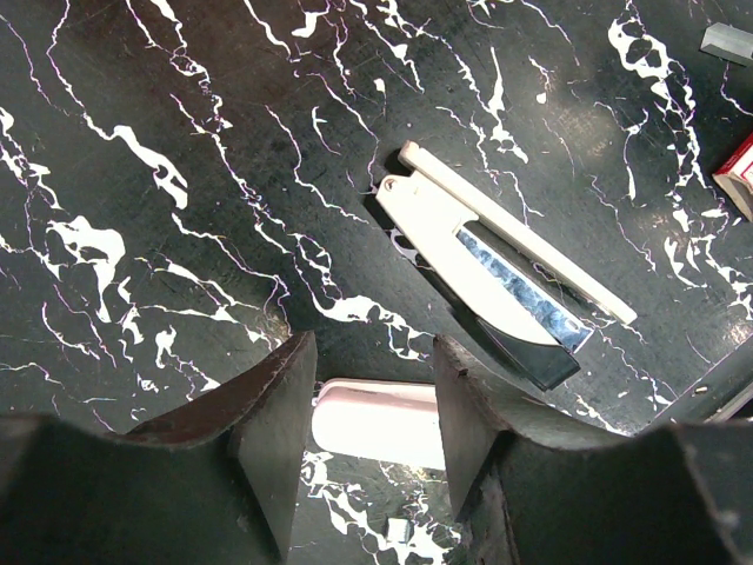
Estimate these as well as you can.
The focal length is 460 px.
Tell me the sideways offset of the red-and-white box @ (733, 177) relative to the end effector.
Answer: 202 mm right.
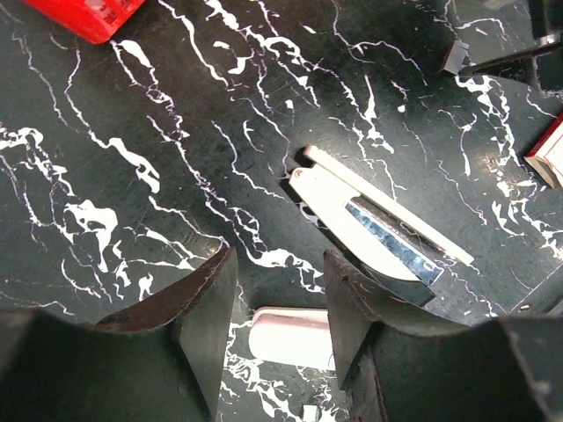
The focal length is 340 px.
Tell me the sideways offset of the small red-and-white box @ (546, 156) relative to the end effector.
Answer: 215 mm right.
